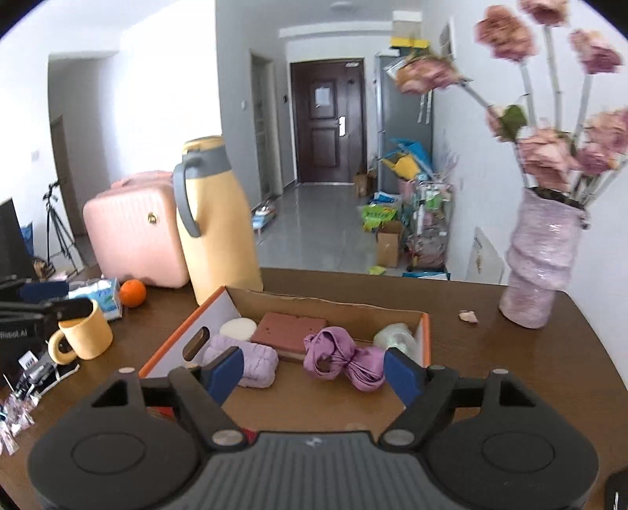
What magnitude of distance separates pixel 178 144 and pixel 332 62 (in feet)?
9.19

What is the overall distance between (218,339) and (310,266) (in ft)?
6.52

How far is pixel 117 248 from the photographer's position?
564 mm

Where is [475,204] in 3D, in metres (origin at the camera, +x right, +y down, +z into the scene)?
(0.854, -0.413, 1.342)

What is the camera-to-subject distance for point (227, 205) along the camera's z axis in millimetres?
457

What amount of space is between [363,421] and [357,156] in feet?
15.01

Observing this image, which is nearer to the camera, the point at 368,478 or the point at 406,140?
the point at 368,478

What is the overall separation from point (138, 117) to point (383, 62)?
8.714 ft

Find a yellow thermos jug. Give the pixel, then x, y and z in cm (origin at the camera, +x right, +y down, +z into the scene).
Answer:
(214, 224), at (-16.3, -9.4, 45.1)

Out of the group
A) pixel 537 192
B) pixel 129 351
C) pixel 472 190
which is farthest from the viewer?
pixel 472 190

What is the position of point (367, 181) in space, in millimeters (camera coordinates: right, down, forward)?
(729, -1391, 3833)

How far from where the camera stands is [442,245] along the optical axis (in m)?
1.99

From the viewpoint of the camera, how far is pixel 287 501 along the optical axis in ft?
0.14

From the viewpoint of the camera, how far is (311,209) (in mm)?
3608

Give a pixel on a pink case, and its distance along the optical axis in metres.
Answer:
(136, 228), 0.528 metres

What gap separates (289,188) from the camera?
4612 mm

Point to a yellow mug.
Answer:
[81,334]

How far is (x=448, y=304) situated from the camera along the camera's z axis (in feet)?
1.71

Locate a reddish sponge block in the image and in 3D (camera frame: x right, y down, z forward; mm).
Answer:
[289,332], at (-38, 74, 429)

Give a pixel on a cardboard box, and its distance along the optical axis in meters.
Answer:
(173, 345), 0.362 meters

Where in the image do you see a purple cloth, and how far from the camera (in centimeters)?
(345, 359), 36.0 centimeters

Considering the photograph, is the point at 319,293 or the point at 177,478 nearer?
the point at 177,478

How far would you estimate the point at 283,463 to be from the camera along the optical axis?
52mm
